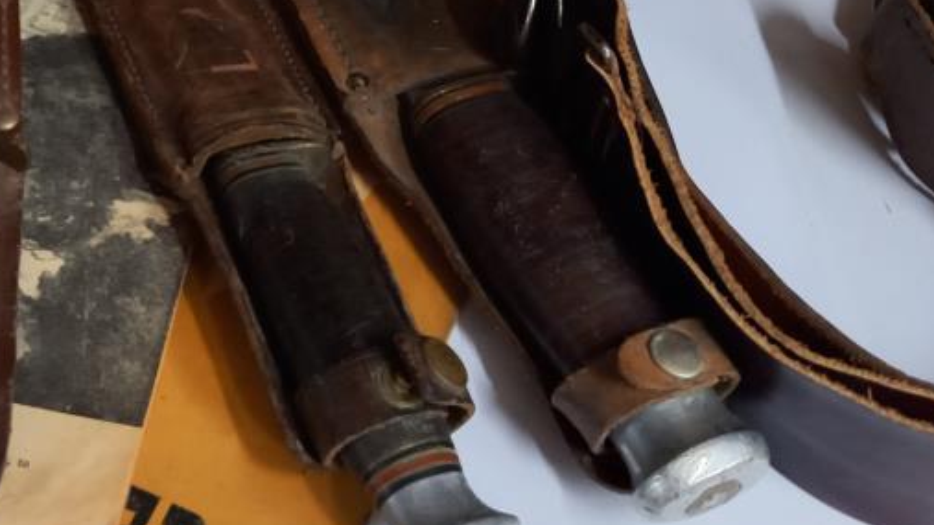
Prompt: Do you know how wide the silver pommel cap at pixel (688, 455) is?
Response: 32 millimeters.

